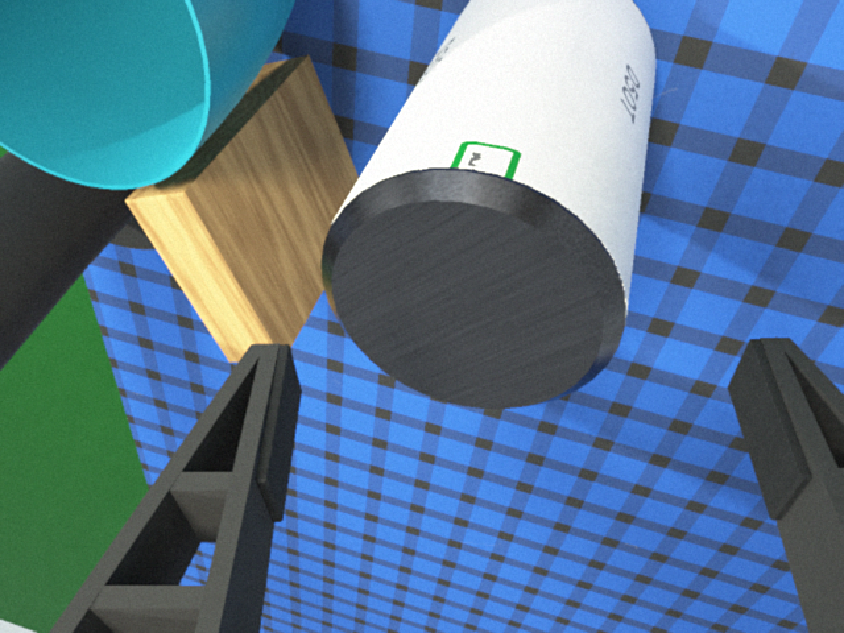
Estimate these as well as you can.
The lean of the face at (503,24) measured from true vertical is 0 deg.
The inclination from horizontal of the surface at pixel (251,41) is 87 deg.
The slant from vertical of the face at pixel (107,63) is 7 deg.
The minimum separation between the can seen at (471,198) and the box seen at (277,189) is 4.9cm.
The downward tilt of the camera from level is 44 deg.
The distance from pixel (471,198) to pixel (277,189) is 12.0cm.
